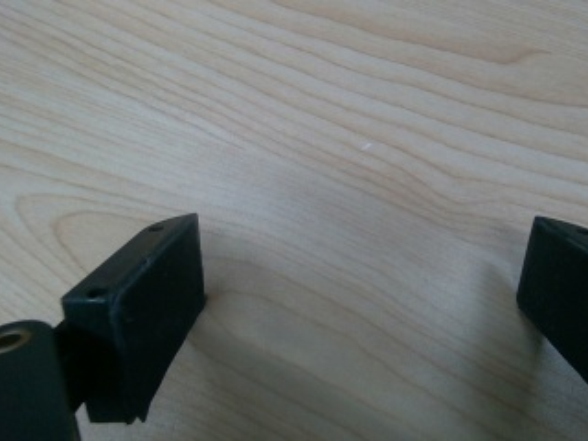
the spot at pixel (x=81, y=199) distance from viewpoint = 12.0 cm
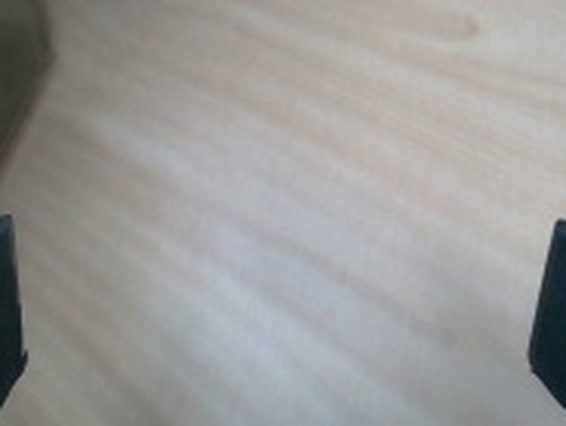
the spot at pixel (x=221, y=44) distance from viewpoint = 21.2 cm
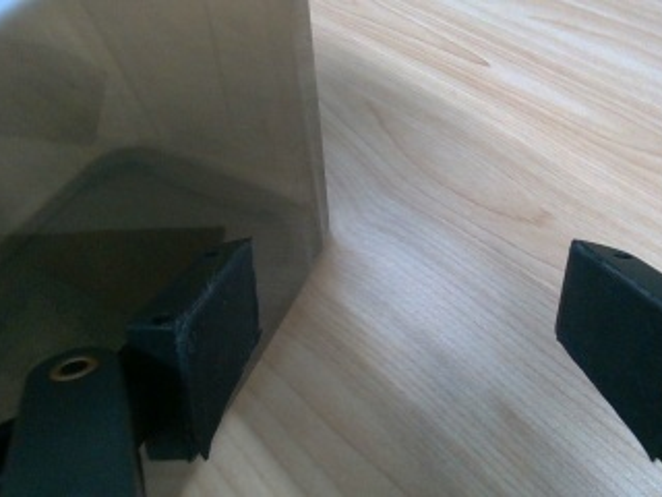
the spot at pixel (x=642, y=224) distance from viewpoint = 15.3 cm
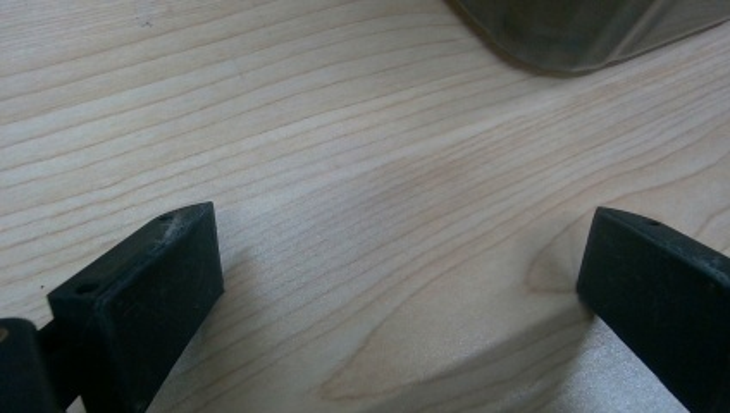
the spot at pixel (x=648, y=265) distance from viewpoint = 6.6 cm
